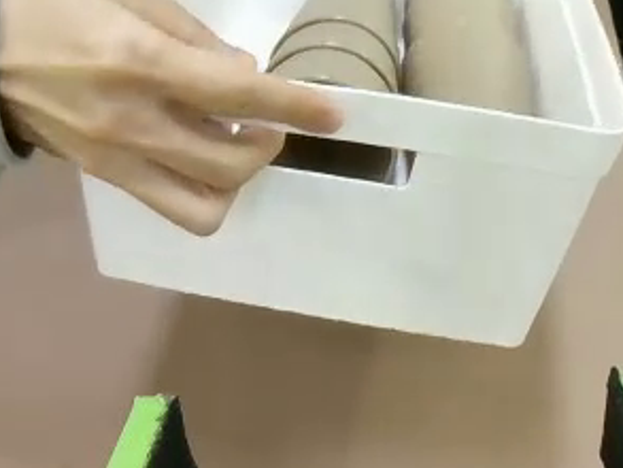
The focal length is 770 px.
1. In this picture, how far from the camera is pixel [94, 330]? Reply in plain English.
Pixel [94, 330] is at a depth of 572 millimetres.
2. Give me the direct distance from pixel [94, 330] to the basket at [364, 254]. Reply in plain English.
Pixel [94, 330] and the basket at [364, 254] are 288 millimetres apart.
3. I want to know how far pixel [122, 366] is from pixel [45, 47]. Reply in plain English.
The segment joining pixel [122, 366] and pixel [45, 47] has a length of 339 millimetres.
4. Measure the straight-line distance from pixel [26, 283] to pixel [164, 377]. Reply in plain English.
In the real scene, pixel [26, 283] and pixel [164, 377] are separated by 156 millimetres, point to point.
